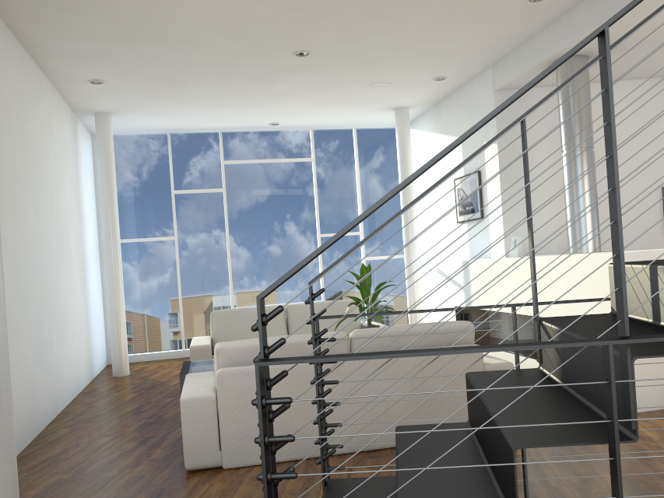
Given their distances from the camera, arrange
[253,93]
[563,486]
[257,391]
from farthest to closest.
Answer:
[253,93], [563,486], [257,391]

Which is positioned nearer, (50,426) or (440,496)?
(440,496)

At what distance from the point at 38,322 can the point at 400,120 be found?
3.99 meters

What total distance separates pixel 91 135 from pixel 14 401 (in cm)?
421

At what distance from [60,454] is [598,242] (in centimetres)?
359

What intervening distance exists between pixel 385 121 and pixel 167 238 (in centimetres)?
268

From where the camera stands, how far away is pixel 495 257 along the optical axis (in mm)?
5740

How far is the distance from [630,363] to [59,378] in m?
4.34

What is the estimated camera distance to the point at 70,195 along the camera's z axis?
5801 millimetres

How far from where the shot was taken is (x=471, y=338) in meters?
3.40

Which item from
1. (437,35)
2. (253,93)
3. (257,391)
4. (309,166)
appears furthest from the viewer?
(309,166)

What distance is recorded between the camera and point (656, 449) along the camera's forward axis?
2896 millimetres

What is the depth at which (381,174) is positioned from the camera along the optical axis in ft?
26.1

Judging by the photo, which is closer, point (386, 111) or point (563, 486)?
point (563, 486)

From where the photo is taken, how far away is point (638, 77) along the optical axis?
5430 millimetres

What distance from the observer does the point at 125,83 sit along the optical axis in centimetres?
547

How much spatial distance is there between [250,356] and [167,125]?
14.6 feet

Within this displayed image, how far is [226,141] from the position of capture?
25.0 feet

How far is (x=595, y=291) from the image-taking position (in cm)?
377

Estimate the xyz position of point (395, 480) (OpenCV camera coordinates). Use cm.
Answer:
(21, 76, 225)

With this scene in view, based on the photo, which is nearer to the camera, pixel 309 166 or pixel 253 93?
pixel 253 93

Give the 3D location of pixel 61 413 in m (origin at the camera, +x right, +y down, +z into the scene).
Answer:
(-1.84, 1.12, 4.74)

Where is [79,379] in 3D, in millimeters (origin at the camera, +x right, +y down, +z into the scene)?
(-2028, 1051, 5608)
